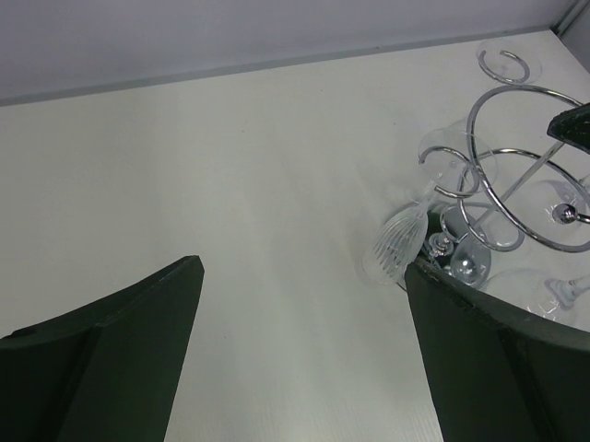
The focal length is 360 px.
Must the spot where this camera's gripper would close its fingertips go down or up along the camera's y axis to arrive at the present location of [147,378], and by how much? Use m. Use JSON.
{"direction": "down", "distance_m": 0.025}

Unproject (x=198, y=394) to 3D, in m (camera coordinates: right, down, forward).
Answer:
(-0.110, 0.188, 0.389)

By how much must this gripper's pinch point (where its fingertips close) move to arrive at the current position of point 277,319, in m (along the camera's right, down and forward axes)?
(-0.027, 0.099, 0.284)

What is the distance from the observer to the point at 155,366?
106mm

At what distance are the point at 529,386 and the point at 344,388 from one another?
373 millimetres

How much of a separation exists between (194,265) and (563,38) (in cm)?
99.2

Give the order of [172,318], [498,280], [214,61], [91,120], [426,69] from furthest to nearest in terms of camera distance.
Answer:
1. [426,69]
2. [214,61]
3. [91,120]
4. [498,280]
5. [172,318]

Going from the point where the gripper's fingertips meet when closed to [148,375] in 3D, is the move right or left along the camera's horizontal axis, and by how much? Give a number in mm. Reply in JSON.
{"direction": "left", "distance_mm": 44}

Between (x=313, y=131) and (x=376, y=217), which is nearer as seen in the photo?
(x=376, y=217)

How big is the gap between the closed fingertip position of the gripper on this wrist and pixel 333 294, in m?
0.32

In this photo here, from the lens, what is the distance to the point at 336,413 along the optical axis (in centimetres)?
39.3

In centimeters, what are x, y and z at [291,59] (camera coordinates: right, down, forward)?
(-1.4, -29.3, 64.6)

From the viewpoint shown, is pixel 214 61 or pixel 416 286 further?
pixel 214 61

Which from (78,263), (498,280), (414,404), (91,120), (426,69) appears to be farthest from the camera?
(426,69)

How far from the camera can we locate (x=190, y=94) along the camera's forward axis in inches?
22.88

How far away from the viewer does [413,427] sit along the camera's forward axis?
394 mm

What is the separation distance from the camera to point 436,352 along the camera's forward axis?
0.377 feet

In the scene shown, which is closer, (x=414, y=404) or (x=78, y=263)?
(x=414, y=404)

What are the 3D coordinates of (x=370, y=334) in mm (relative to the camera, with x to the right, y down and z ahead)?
(85, 137, 435)

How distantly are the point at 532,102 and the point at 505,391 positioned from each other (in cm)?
72.5

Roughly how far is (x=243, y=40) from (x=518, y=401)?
64.3 centimetres

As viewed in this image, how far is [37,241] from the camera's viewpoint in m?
0.45

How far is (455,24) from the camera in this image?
27.72 inches

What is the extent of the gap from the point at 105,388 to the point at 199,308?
36.5 centimetres

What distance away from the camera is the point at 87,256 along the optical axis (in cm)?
44.7

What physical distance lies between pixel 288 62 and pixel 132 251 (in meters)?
0.42

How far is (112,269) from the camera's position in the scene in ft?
1.45
